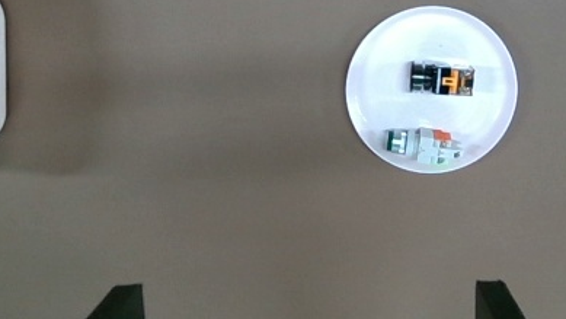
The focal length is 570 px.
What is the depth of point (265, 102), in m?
0.65
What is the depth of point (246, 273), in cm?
69.0
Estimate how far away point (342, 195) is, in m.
0.66
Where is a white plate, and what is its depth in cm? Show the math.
Position in the image: (428, 34)
Opposite edges: (347, 89), (517, 89)
Size in the image = 517 - 347 = 170 px
Real size: about 18.5 cm
Depth = focal length * real size / size in the image = 570 * 18.5 / 170 = 62.0 cm
